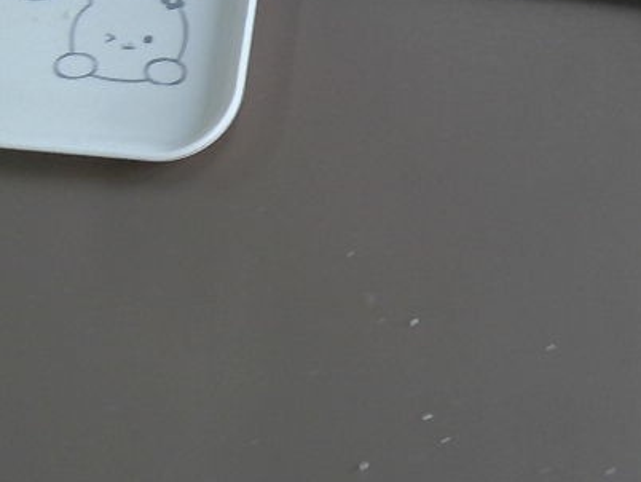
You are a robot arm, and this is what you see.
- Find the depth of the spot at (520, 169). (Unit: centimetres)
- The camera is 29.7 cm from the spot at (520, 169).
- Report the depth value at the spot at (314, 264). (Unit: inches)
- It's about 12.0 in away.
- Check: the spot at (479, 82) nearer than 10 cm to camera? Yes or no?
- No.
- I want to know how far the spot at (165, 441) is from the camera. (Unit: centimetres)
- The spot at (165, 441) sits about 30.4 cm away.
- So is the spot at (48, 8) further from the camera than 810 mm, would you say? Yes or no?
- No.
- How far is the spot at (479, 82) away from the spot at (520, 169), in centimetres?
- approx 4.1 cm
